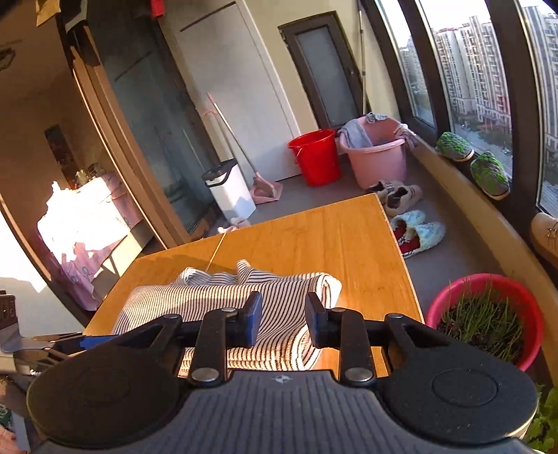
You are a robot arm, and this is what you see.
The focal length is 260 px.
Q1. How far away from the viewer does pixel x=98, y=97 sit (metres)?
A1. 0.98

Q2. Compared to pixel x=169, y=209, how much farther from the lens is pixel x=196, y=216 (metres)?
A2. 0.38

Q3. How far away from the viewer does pixel x=178, y=54 sit (metres)?
A3. 1.56

Q4. So how far away from us is pixel x=161, y=229 in this picture (metres)?
A4. 1.38

Q5. need distance pixel x=443, y=197 to pixel x=178, y=54
[metres]
A5. 2.09

